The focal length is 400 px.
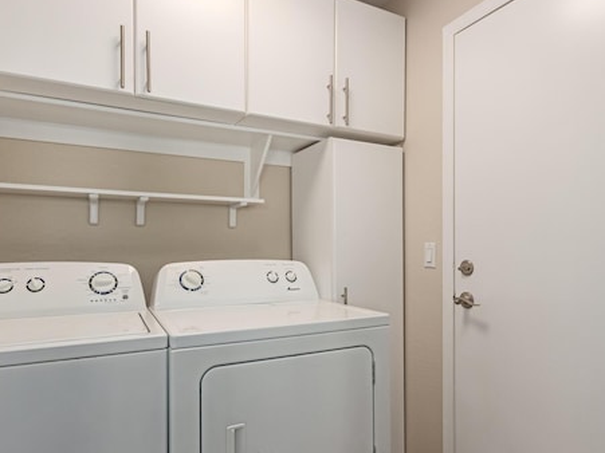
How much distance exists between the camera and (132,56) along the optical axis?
1473mm

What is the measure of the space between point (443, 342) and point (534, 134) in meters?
0.96

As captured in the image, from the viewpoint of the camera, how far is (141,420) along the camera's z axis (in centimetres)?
105

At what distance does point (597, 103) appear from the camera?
128 centimetres

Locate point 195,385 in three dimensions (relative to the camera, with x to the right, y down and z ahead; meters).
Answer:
(-0.30, 0.45, 1.11)

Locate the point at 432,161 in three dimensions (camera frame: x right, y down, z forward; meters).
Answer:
(0.63, -0.31, 1.91)

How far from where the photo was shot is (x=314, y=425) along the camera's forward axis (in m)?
1.26

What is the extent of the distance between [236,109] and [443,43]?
1017mm

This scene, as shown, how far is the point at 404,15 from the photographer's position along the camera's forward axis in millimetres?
2135

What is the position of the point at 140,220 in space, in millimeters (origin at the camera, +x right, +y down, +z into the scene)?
(-731, -23, 1813)

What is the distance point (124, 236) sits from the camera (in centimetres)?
179

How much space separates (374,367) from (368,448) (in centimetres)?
28

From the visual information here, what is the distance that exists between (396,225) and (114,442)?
153 centimetres

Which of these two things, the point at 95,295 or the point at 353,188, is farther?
the point at 353,188

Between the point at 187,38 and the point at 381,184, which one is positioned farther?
the point at 381,184

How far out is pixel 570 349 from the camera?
1.32 metres

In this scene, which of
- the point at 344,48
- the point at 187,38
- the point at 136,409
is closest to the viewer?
the point at 136,409

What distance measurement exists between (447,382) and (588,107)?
1231 millimetres

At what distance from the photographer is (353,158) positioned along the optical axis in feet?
6.37

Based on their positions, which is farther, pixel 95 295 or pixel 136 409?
pixel 95 295

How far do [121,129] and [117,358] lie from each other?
112cm

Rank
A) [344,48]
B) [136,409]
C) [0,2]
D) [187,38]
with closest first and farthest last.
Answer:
1. [136,409]
2. [0,2]
3. [187,38]
4. [344,48]

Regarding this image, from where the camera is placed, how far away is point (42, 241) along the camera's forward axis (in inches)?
65.1
